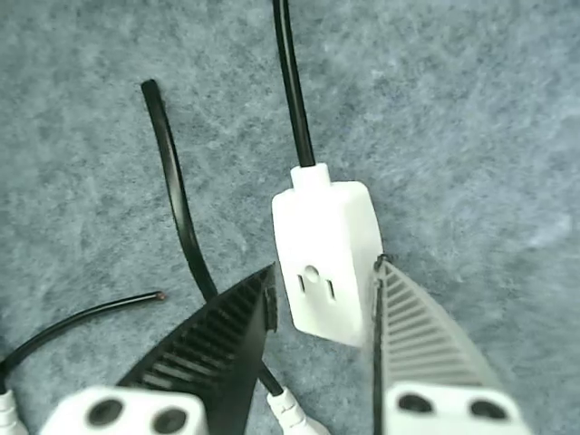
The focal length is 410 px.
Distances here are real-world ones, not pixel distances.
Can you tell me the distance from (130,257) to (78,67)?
68 millimetres

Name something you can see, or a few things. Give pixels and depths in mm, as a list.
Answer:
- outlet socket (326, 263): 115 mm

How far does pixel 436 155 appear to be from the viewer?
0.134 m

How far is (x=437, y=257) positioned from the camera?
0.472ft

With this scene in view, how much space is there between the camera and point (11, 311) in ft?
0.536

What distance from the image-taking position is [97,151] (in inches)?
5.61

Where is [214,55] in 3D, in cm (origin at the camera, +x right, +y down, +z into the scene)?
(-2.4, -5.2, 13.1)

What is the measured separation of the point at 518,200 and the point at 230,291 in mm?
99

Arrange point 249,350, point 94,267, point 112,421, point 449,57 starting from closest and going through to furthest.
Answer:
point 112,421
point 249,350
point 449,57
point 94,267

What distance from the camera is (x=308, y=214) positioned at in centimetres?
11.4

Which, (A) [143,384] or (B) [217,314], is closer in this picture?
(A) [143,384]

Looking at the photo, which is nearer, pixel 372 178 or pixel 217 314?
pixel 217 314

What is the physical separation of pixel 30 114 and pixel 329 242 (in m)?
0.112

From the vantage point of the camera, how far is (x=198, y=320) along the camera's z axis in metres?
0.102

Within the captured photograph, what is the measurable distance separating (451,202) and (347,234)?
0.160 feet

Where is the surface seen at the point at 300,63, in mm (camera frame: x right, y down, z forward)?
(4, -49, 130)

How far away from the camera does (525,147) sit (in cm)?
13.1

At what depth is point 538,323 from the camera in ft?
0.484
